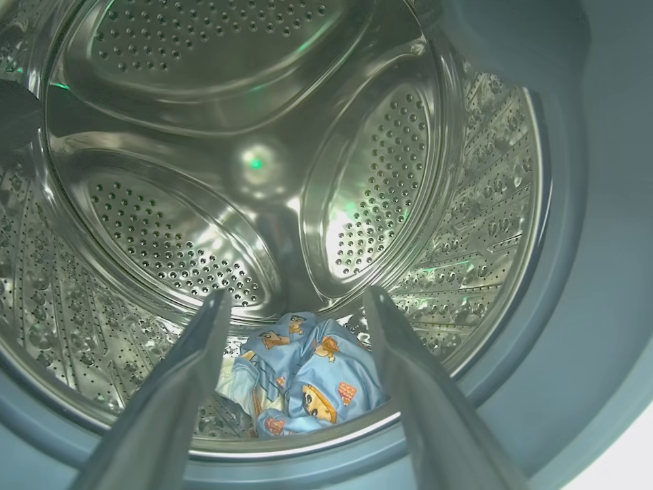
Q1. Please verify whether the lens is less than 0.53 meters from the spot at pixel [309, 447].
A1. Yes

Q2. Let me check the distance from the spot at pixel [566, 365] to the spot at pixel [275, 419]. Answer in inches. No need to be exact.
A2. Roughly 8 inches

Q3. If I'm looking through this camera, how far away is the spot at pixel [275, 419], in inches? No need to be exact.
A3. Roughly 11 inches

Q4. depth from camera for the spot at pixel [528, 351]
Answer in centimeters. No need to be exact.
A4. Roughly 19 centimeters

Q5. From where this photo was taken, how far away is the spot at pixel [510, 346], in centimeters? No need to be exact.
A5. Roughly 20 centimeters

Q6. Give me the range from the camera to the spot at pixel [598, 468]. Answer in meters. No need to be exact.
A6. Roughly 0.17 meters

